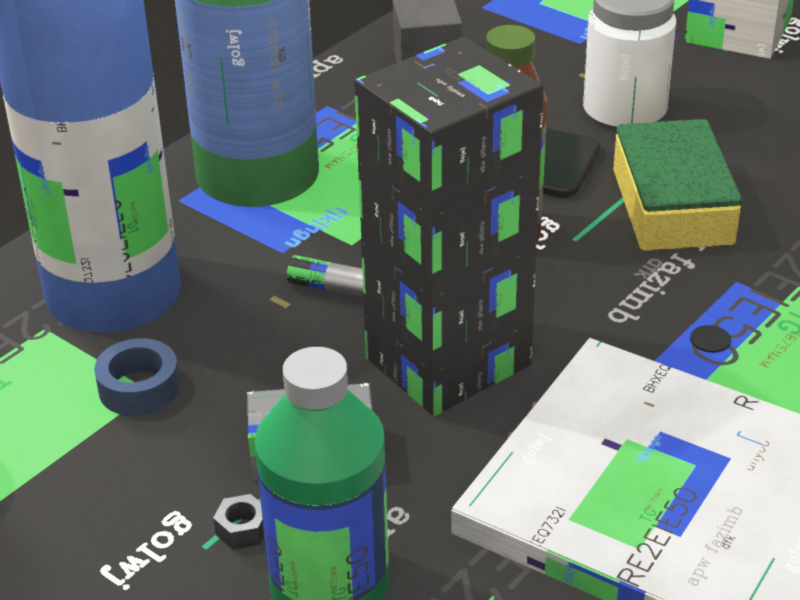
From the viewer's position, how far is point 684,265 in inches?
41.16

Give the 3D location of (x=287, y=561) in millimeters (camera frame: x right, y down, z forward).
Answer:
(-56, 130, 793)

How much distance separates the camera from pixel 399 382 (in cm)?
95.4

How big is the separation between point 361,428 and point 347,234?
0.336 meters

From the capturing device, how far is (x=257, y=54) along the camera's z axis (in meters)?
1.032

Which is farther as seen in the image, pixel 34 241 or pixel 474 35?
pixel 474 35

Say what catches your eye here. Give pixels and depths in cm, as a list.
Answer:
- box [448, 220]: 85.4 cm
- coin [710, 338]: 98.4 cm

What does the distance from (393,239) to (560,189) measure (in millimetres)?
246

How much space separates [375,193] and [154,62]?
2008 millimetres

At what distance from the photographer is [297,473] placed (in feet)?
2.468

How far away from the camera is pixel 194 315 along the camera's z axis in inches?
39.92

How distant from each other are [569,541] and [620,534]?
27 millimetres

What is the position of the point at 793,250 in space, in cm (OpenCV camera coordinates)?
(26.1, -3.3, 105.6)

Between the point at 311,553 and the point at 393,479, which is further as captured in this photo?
the point at 393,479

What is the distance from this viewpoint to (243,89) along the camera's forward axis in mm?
1047

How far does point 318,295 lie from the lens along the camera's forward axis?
3.371 ft

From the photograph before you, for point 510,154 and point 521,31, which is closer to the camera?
point 510,154

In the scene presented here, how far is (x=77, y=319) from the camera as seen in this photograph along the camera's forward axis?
3.279ft
